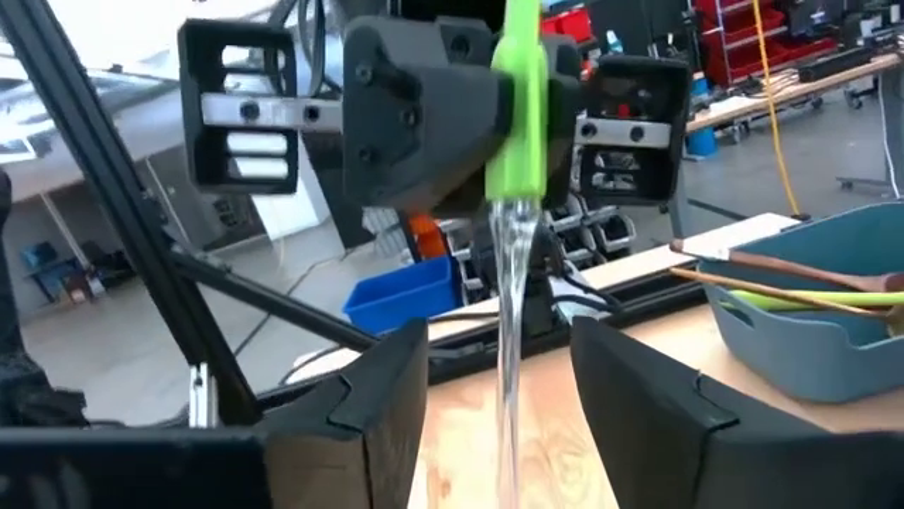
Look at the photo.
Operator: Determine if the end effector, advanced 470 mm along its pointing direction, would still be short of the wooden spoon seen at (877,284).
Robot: No
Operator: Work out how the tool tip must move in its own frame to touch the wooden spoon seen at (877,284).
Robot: Right 330 mm, down 94 mm, forward 238 mm
